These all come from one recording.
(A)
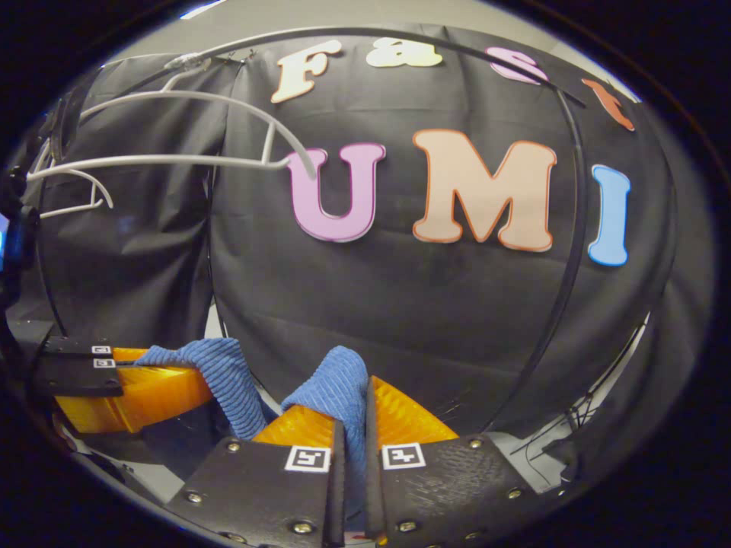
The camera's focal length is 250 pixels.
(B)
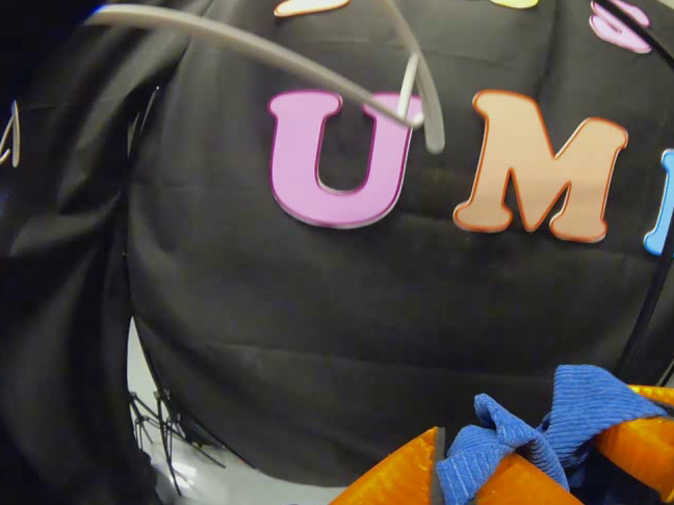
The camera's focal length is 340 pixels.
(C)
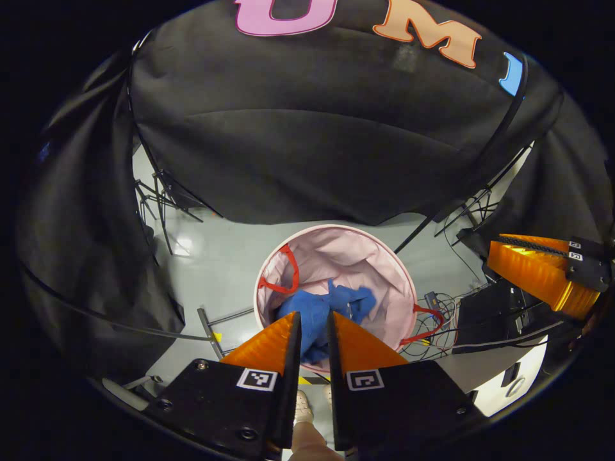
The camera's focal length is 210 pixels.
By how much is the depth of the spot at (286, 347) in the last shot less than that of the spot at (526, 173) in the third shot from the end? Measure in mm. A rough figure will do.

320 mm

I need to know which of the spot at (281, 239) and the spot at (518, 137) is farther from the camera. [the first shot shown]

the spot at (281, 239)

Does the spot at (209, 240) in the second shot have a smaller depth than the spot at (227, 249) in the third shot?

yep

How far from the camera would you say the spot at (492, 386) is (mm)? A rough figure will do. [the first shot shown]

610 mm

